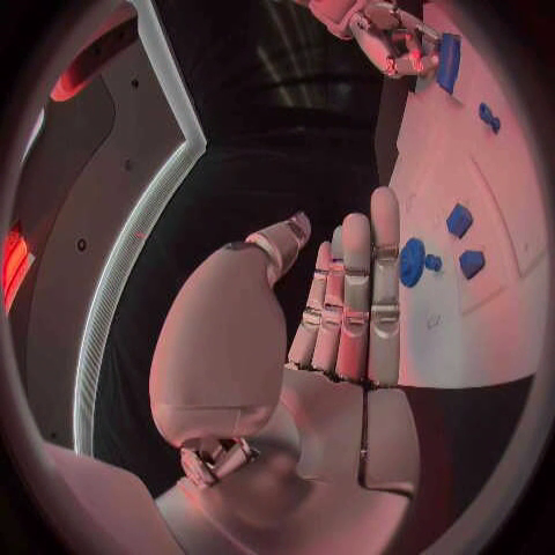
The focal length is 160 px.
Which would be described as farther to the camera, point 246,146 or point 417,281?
point 246,146

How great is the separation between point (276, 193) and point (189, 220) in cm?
70.3

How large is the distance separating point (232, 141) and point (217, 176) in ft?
1.334

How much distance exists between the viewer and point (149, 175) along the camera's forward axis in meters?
1.059

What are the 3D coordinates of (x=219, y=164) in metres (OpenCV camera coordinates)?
(-0.540, -0.809, 1.215)

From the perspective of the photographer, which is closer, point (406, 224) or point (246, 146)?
point (406, 224)

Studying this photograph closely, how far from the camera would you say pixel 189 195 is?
117.8 cm

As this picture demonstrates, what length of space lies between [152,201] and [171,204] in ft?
0.638

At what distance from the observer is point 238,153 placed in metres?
1.189

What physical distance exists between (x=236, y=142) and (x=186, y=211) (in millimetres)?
701

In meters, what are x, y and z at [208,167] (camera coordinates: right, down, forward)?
(-0.663, -0.830, 1.254)

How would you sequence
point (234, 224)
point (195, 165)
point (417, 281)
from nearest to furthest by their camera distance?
point (417, 281) → point (234, 224) → point (195, 165)

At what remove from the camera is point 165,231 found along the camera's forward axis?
3.614 feet

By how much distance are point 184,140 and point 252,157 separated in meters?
0.900

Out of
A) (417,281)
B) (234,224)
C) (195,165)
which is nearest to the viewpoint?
(417,281)

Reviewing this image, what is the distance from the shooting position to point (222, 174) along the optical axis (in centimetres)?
115.0

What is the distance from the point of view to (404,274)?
0.629 ft

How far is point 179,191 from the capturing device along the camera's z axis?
125.1cm

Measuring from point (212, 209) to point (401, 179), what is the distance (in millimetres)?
1104

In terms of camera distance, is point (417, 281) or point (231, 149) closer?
point (417, 281)

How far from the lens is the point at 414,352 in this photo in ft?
0.497

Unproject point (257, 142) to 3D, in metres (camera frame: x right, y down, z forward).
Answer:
(-0.188, -0.927, 1.158)

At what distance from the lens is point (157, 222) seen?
1.173m
